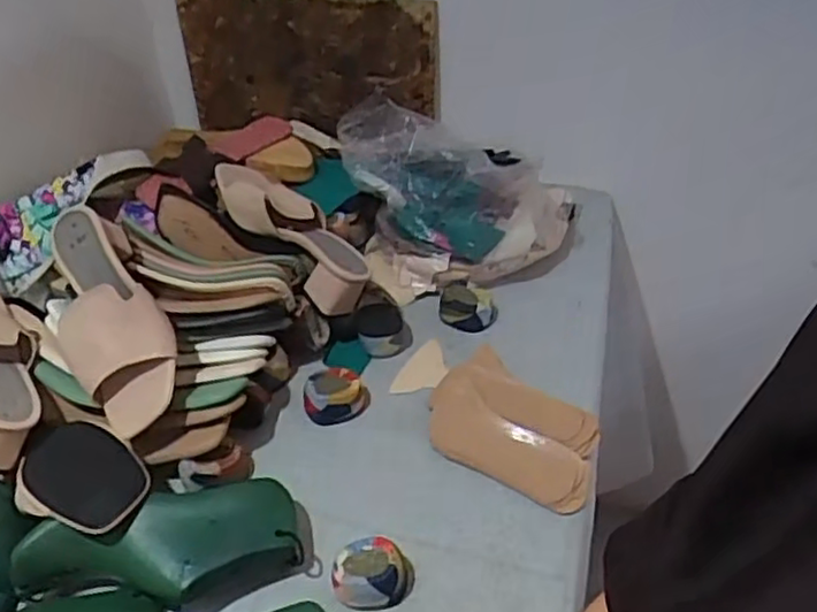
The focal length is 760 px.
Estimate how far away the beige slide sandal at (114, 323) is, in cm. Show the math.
Edges: (52, 230), (170, 403)
True size ≈ 20.1 cm
Apparent size = √((170 - 52)² + (403 - 230)²) = 209 px
Distance from the camera = focal length × true size / apparent size = 760 × 20.1 / 209 = 73.1 cm
